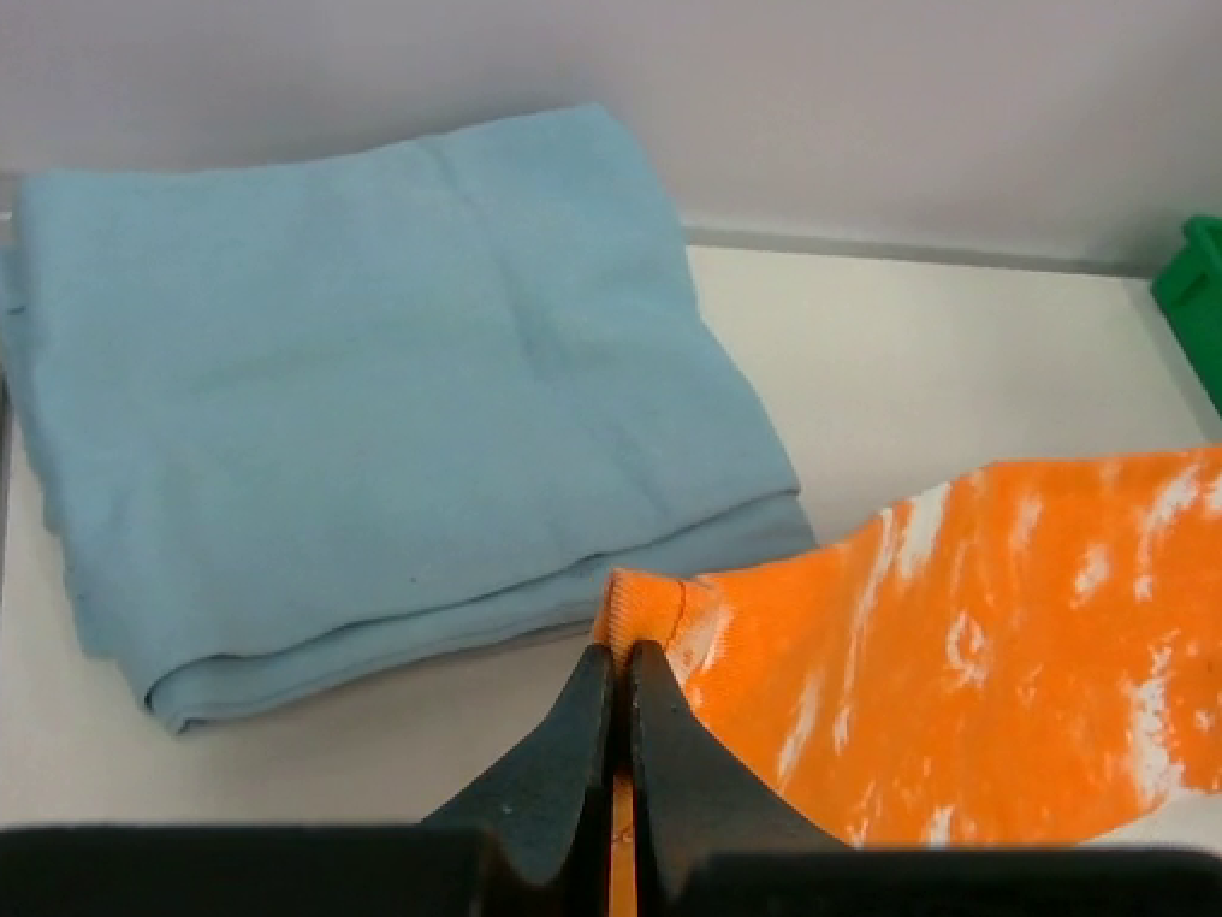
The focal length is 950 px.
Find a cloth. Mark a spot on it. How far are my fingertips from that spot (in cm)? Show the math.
Where the fingertips would meet: at (616, 665), depth ≈ 14.9 cm
Cloth: at (359, 410), depth ≈ 42.8 cm
Forward = object depth − fingertip depth = 42.8 − 14.9 = 27.9 cm
Right of the fingertips ≈ -12.0 cm
Down from the fingertips ≈ -8.1 cm
Distance = √(forward² + right² + down²) = √(27.9² + (-12.0)² + (-8.1)²) = 31.4 cm
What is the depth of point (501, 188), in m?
0.484
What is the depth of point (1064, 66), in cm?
59.3
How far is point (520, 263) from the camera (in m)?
0.472
